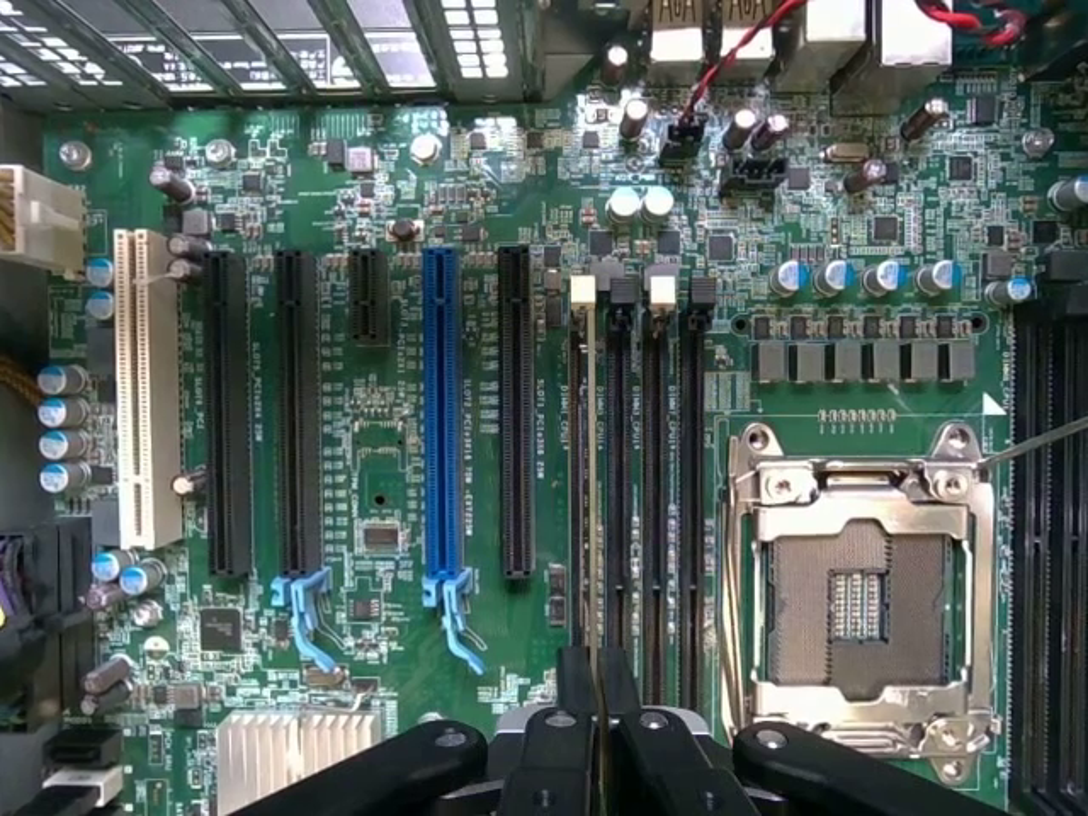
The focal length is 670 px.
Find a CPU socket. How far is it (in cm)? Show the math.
Pixel: (859, 641)
Endpoints: (723, 605), (993, 603)
Apparent size = √((993 - 723)² + (605 - 603)²) = 270 px
Actual size ≈ 7.8 cm
Distance = focal length × actual size / apparent size = 670 × 7.8 / 270 = 19.4 cm
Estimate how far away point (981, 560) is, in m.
0.19
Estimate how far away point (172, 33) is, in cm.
15.5
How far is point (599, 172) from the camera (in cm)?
18.9
